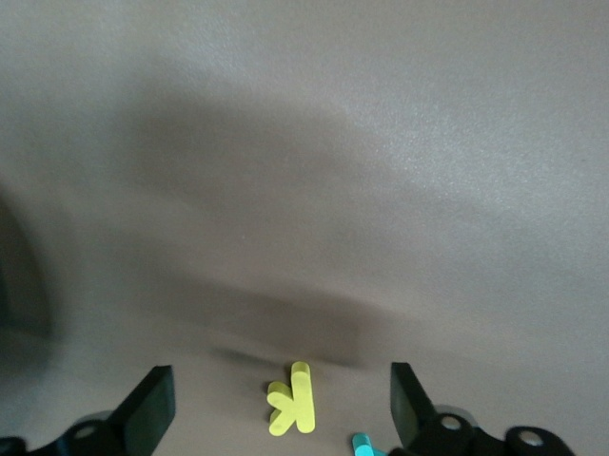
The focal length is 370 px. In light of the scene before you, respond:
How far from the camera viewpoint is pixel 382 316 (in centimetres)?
16.6

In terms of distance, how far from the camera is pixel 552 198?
0.15 meters

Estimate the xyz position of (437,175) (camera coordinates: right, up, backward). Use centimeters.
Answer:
(5.3, 2.3, -15.1)

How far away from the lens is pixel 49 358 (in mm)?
170

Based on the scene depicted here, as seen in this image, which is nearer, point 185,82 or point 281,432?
point 185,82

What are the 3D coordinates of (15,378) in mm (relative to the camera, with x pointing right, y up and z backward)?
(-137, -69, -172)

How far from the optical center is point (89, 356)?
0.17 m

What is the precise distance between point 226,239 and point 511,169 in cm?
12.2

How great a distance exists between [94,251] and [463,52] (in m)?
0.17

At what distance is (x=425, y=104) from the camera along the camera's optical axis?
14.4cm

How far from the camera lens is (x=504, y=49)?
140mm

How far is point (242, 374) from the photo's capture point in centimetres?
17.3

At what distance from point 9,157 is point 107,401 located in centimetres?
11.8

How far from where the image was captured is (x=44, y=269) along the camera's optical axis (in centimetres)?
16.0

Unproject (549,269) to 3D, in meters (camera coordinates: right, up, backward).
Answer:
(0.106, -0.016, -0.161)

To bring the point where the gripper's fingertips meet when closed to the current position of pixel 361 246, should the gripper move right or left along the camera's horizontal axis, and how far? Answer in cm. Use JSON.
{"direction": "right", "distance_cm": 3.3}

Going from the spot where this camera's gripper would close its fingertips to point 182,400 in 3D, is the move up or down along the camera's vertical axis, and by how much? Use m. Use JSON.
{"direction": "down", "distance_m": 0.019}

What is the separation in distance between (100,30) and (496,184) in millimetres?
167

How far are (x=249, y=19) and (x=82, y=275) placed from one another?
0.13 m

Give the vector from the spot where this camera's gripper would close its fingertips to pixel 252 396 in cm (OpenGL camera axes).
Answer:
(-1.6, -1.7, -1.1)

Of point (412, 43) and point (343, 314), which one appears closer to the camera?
point (412, 43)

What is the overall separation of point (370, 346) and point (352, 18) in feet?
0.45

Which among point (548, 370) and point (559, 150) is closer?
point (559, 150)

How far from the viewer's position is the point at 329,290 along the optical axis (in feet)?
0.53

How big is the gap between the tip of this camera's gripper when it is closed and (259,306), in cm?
3.1
